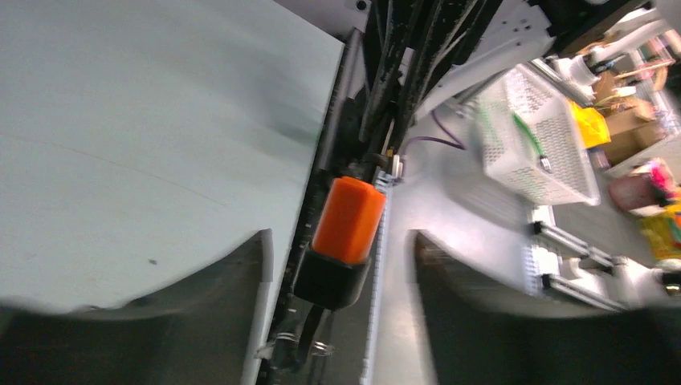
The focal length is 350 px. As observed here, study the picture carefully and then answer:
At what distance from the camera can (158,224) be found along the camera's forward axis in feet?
1.273

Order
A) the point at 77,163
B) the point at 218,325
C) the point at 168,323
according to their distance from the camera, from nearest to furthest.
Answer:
the point at 168,323, the point at 218,325, the point at 77,163

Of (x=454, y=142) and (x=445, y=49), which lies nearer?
(x=445, y=49)

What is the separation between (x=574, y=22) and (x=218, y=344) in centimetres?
51.1

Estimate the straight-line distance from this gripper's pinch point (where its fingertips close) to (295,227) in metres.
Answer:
0.333

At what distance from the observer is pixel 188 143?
0.446 metres

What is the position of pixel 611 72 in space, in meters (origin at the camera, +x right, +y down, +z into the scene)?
(2.911, -1.307, 3.707)

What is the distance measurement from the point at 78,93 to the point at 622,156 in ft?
13.509

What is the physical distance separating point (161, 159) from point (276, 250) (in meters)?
0.181

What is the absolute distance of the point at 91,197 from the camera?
365 millimetres

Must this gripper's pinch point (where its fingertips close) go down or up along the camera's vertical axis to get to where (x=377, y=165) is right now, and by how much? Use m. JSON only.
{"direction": "up", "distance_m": 0.031}

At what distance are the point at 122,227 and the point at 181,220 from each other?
0.059 metres

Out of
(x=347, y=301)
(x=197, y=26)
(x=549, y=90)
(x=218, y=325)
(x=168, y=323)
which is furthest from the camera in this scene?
(x=549, y=90)

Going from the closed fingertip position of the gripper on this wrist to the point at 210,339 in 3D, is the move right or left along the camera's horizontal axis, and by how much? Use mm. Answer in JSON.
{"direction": "left", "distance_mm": 31}

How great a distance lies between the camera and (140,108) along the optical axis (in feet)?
1.420

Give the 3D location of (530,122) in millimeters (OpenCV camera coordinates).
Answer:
(510, -192, 934)

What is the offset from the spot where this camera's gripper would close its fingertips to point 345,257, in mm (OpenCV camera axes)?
(2, 2, -39)

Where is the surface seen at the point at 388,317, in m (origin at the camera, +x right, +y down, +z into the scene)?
(0.063, 0.174, 0.483)

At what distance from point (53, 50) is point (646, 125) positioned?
13.199ft

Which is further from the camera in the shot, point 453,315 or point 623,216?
point 623,216

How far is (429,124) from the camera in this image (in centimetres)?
72.0

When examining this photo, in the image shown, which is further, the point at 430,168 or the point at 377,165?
the point at 430,168

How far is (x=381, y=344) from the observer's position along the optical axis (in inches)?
18.09

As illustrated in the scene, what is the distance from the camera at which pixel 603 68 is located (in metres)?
1.166

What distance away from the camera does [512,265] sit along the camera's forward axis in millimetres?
671

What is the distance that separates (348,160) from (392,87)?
403mm

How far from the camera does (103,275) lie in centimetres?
34.2
